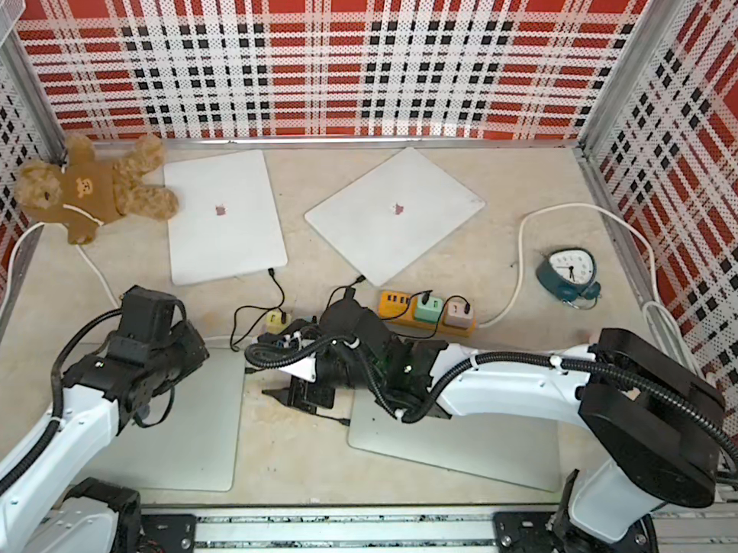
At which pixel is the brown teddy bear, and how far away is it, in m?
(83, 191), 1.047 m
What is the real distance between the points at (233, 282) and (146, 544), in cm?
42.1
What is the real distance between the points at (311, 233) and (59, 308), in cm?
47.2
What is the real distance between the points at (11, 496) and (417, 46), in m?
0.963
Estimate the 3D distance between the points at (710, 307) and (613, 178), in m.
0.350
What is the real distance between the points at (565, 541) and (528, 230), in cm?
55.4
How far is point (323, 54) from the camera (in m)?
1.121
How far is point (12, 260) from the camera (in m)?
1.069
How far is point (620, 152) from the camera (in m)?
1.171
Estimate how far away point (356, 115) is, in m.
1.263
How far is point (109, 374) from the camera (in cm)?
60.5
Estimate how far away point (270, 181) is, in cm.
115.3
